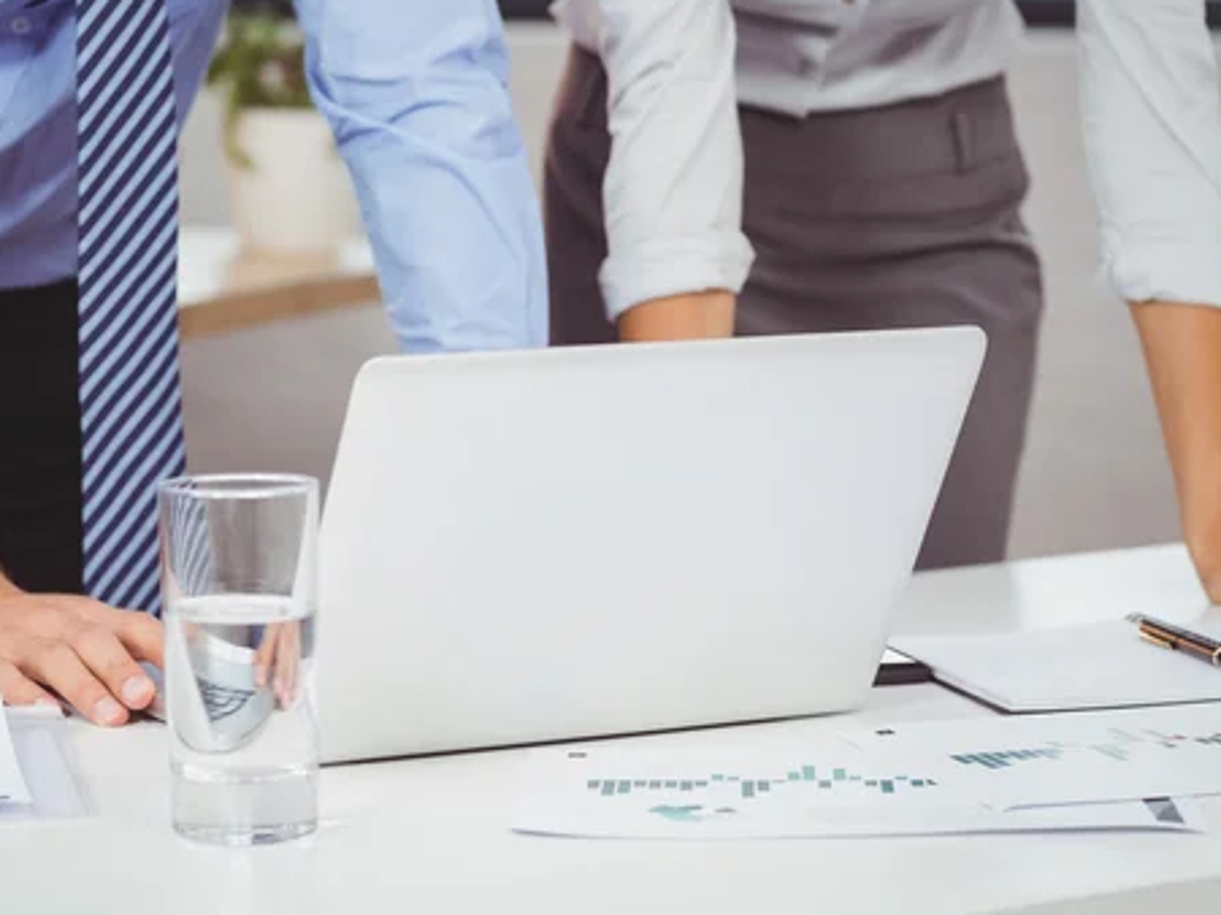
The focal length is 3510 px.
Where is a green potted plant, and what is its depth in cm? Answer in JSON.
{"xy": [277, 136], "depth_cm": 345.6}
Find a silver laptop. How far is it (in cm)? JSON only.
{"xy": [626, 534], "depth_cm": 150.6}
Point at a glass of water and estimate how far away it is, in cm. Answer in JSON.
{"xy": [242, 656], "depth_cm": 142.3}
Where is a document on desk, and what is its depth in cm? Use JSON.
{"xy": [783, 799], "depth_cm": 148.7}
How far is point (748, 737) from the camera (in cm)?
159.8
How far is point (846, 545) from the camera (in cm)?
157.0
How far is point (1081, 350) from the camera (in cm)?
375.1
